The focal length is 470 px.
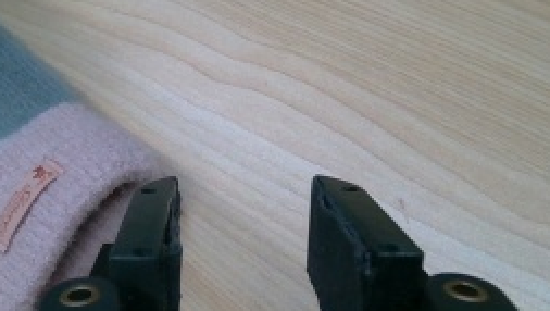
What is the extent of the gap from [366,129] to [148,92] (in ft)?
0.31

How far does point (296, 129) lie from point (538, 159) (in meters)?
0.09

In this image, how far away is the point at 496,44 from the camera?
221mm

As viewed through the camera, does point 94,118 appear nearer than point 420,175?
Yes

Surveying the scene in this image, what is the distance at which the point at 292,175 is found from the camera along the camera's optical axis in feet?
0.62

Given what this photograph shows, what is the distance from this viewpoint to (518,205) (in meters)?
0.18

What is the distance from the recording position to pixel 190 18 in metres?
0.23

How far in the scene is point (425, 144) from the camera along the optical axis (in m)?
0.20

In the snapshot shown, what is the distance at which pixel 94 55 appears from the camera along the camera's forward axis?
8.64 inches

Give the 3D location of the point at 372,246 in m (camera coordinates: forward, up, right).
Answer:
(0.074, -0.014, 0.015)

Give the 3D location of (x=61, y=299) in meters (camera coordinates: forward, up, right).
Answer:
(0.064, -0.021, -0.031)

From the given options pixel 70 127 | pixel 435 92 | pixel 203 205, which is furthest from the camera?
pixel 435 92

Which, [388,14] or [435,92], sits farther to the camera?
[388,14]

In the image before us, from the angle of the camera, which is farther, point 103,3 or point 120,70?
point 103,3

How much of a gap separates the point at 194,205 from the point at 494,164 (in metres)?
0.12

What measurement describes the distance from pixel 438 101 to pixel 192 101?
10.2cm

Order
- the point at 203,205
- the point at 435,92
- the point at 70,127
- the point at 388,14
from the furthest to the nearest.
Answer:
the point at 388,14
the point at 435,92
the point at 203,205
the point at 70,127

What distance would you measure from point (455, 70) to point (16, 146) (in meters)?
0.18

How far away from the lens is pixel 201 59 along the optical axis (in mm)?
217

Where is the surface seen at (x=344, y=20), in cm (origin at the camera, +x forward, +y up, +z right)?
(22.9, 6.2, 3.1)

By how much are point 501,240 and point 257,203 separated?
0.283 feet

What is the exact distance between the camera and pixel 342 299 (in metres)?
0.08

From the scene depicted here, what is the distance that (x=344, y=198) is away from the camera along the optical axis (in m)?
0.09
